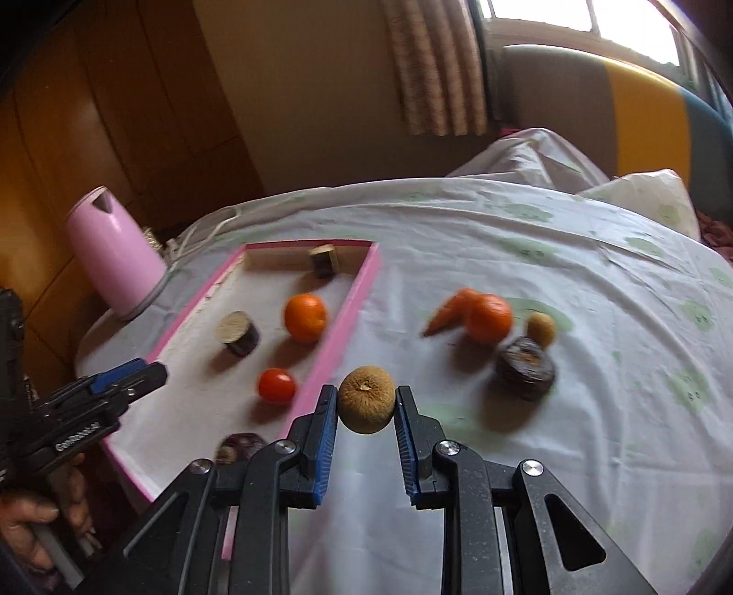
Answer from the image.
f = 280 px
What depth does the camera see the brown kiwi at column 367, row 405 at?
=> roughly 10.7 cm
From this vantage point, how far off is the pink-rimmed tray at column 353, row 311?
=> roughly 23.5 cm
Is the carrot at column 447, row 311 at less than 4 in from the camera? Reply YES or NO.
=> NO
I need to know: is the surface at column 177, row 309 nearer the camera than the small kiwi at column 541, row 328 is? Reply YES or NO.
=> NO
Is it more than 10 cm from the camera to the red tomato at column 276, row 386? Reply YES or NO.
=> YES
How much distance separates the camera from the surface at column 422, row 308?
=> roughly 24.0 cm
